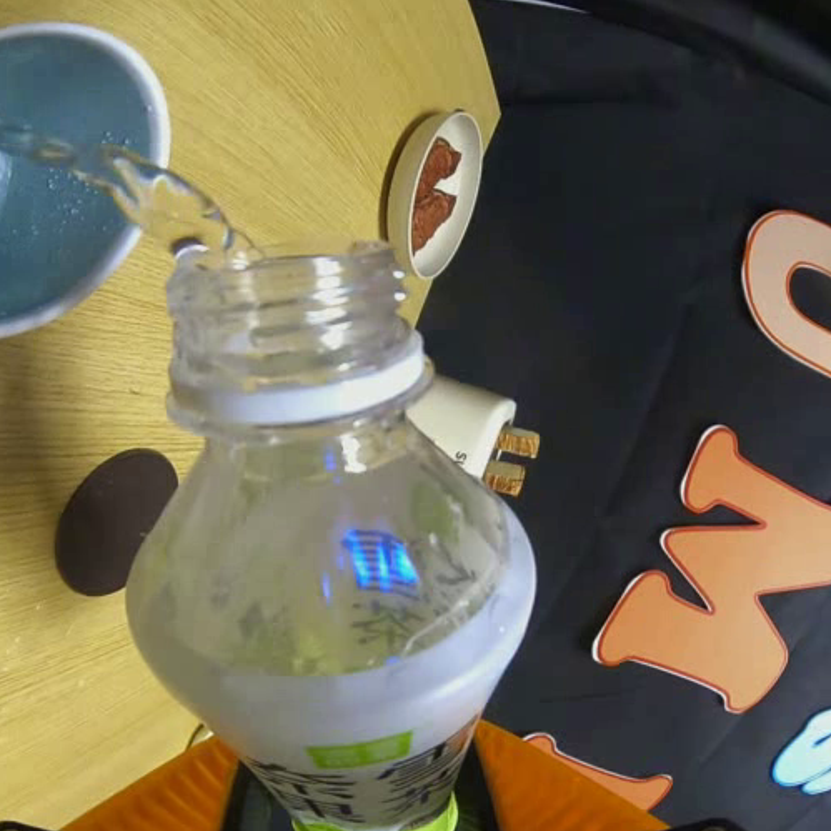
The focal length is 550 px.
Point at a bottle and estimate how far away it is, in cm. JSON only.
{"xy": [327, 595], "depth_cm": 6.9}
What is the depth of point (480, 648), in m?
0.07
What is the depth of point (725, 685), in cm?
56.1
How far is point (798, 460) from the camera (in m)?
0.53
